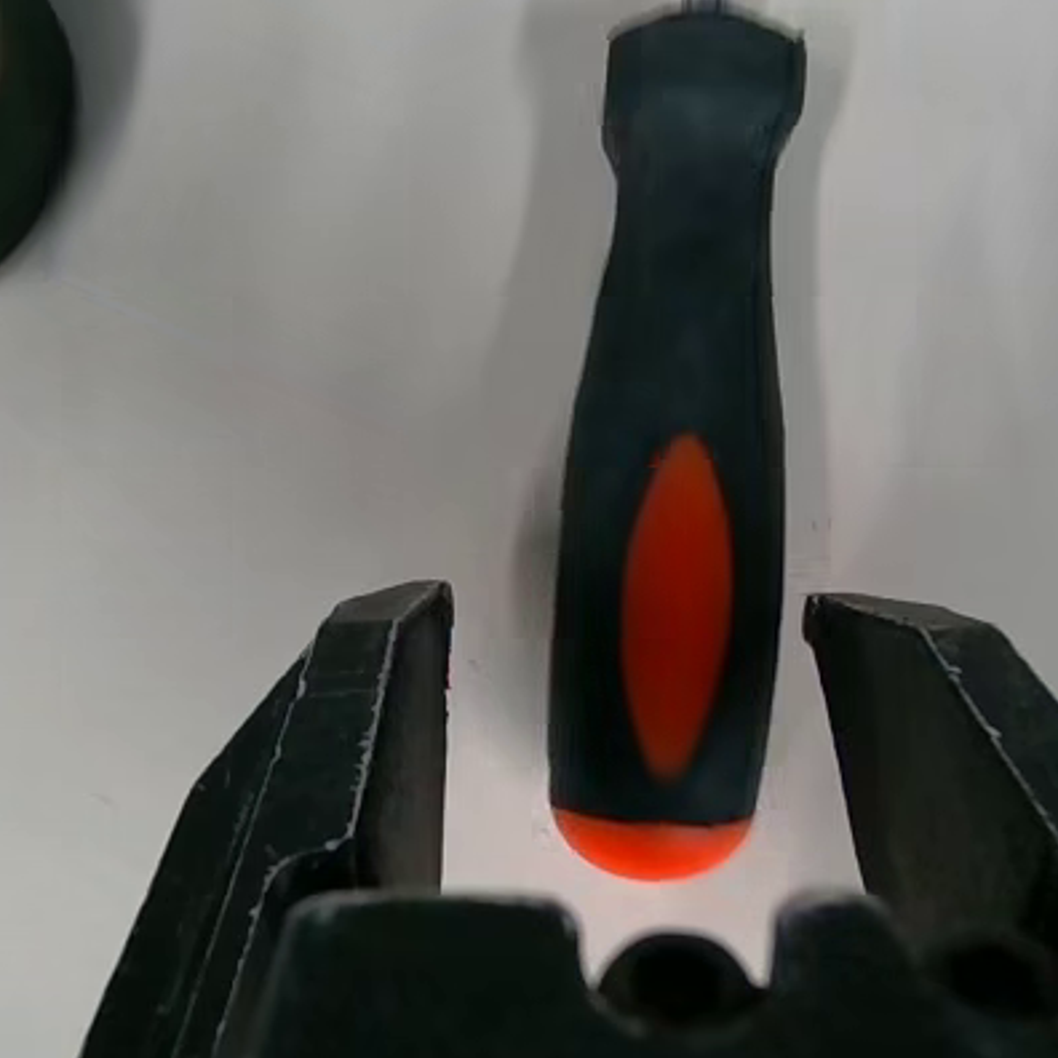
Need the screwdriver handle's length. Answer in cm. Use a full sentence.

A ruler laid along the screwdriver handle would read about 9.0 cm.

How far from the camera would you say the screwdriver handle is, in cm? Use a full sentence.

Judging by eye, the screwdriver handle is 10.9 cm from the camera.

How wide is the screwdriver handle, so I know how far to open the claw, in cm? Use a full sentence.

In reality, the screwdriver handle is 2.2 cm wide.

